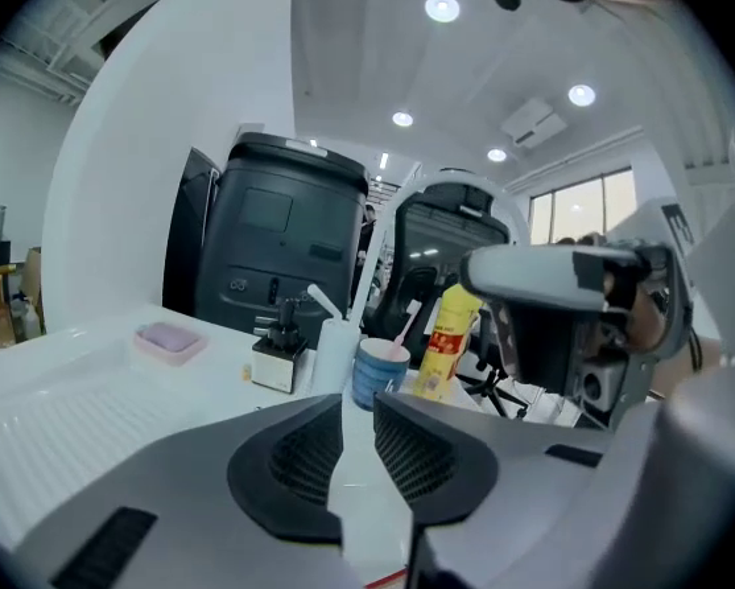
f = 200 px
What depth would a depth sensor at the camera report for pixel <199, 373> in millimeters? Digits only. 218
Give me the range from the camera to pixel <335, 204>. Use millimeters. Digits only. 623
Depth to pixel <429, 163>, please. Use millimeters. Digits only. 4886
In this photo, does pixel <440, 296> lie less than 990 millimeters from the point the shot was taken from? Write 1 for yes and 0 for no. 1
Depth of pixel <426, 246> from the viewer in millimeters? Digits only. 740
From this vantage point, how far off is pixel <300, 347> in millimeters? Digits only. 271
